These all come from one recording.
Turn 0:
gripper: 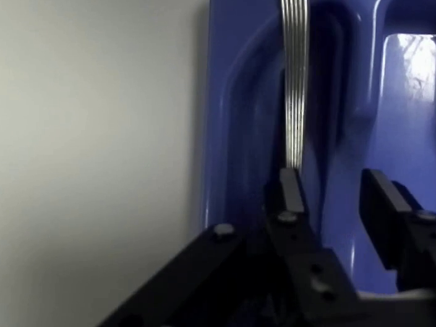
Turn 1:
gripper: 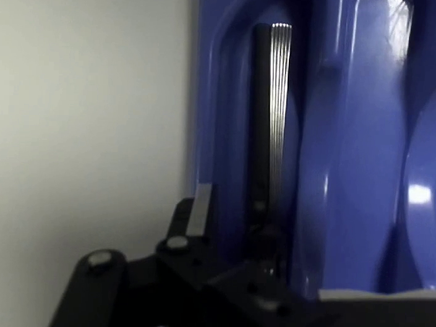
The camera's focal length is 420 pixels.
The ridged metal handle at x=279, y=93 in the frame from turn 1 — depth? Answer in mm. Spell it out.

Two hundred sixty-two millimetres

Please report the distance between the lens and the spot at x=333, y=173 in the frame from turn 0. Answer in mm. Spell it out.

Two hundred twenty-two millimetres

